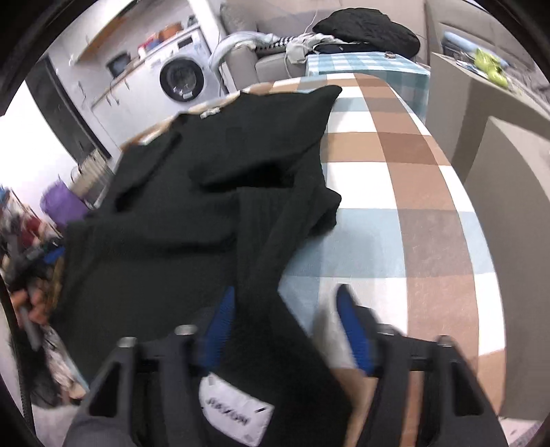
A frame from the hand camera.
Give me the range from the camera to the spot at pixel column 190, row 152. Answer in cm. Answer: Approx. 31.3 cm
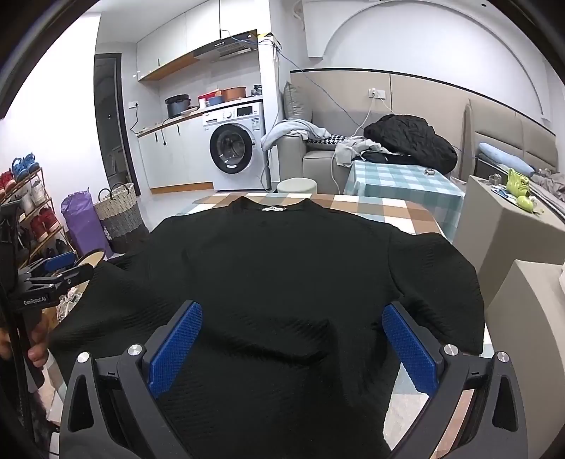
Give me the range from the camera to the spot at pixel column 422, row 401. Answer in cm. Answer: Approx. 15.1 cm
